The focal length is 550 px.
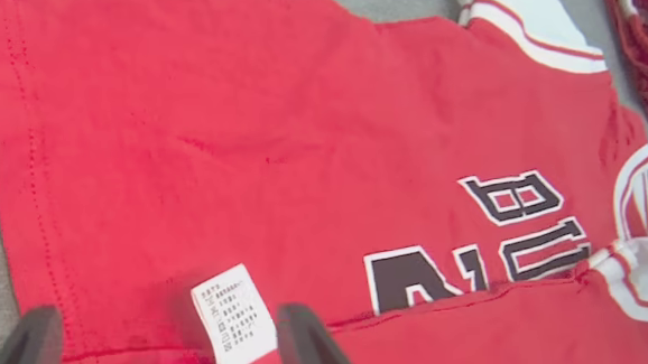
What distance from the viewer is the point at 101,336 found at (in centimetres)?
15.6

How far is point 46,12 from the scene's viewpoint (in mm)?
175

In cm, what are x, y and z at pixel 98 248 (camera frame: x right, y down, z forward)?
(-7.0, 2.1, 16.5)

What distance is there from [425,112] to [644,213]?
8.11 inches

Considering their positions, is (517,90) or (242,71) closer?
(242,71)

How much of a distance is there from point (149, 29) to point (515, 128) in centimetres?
21.5

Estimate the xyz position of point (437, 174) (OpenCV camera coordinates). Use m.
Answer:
(0.052, -0.002, 0.289)

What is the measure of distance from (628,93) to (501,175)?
20.9 centimetres

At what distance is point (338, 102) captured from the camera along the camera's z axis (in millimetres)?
254

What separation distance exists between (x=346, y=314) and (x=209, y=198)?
7.3cm

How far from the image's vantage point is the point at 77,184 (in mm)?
167

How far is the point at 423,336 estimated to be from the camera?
233 millimetres

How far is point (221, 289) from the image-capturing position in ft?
0.556

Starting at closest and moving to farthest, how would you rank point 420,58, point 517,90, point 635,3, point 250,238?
point 250,238 → point 420,58 → point 517,90 → point 635,3

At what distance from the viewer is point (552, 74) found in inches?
14.82

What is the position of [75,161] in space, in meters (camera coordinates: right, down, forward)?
(-0.079, -0.007, 0.169)

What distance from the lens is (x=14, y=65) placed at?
0.534ft

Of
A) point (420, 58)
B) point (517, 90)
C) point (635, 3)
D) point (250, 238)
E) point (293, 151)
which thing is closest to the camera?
point (250, 238)

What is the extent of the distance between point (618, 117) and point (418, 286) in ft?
0.789

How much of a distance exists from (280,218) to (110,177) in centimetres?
7.0

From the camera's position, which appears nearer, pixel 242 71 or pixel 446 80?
pixel 242 71

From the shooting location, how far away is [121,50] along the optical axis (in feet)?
0.624
